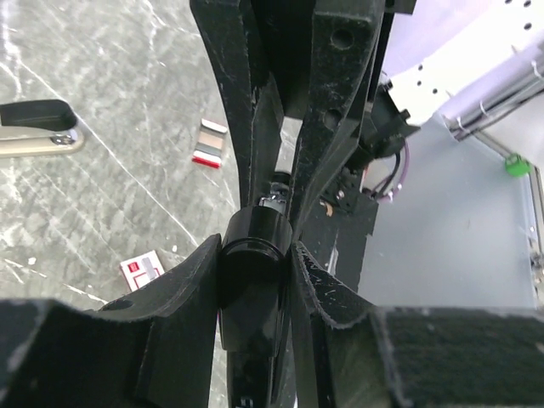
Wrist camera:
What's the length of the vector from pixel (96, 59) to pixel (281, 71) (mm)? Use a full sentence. The distance separating pixel (96, 59) and pixel (281, 71) is roughly 414 millimeters.
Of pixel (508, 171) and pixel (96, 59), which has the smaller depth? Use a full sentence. Between pixel (508, 171) and pixel (96, 59), the one that comes first in depth is pixel (96, 59).
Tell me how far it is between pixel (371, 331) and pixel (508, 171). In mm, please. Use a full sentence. A straight line from pixel (371, 331) to pixel (508, 171) would be 938 millimeters long.
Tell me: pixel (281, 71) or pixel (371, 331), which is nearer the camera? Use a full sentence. Weighing pixel (281, 71) against pixel (371, 331) for camera distance, the nearer is pixel (371, 331).
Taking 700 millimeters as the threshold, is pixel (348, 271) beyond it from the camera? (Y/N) N
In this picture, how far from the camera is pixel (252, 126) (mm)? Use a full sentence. Along the camera's viewing axis, pixel (252, 126) is 152 millimeters out.
